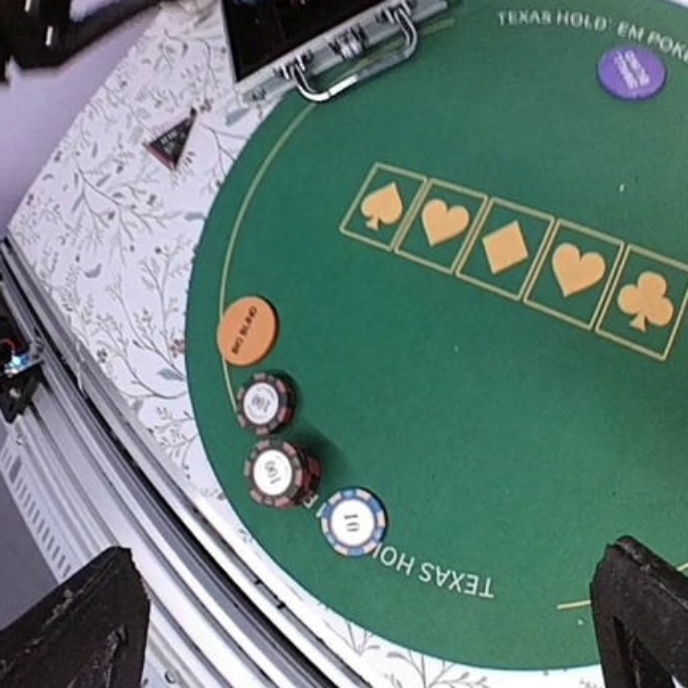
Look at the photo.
In the gripper's own frame, the purple disc at (631, 74)'s up/down displacement from the approach line is 9 cm up.
Compared with the fingertips, the orange disc at (249, 328) sits off to the side by 8 cm to the left.
In the gripper's forward direction, the gap from the tips to the purple disc at (631, 74) measures 29 cm.
Along where the gripper points, the separation between its tips and the orange disc at (249, 328) is 26 cm.
Relative to the jaws, the side-to-side position of the purple disc at (631, 74) is 18 cm to the right.
